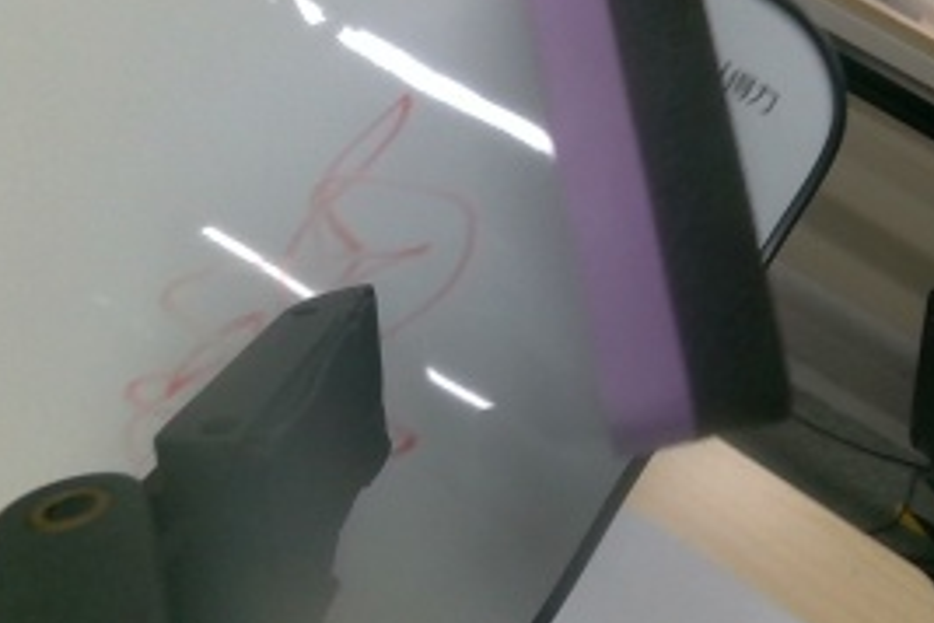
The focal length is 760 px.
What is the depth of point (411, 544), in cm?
15.8
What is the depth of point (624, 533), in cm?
35.5
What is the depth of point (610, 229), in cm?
10.8
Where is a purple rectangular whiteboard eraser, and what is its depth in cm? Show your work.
Location: (687, 341)
Edge pixels: (558, 161), (729, 126)
Span in the image = √((729 - 558)² + (161 - 126)²) = 175 px
Physical span ≈ 2.5 cm
Depth = focal length · physical span / span in the image = 760 · 2.5 / 175 = 10.9 cm
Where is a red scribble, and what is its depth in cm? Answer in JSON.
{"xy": [341, 253], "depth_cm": 16.6}
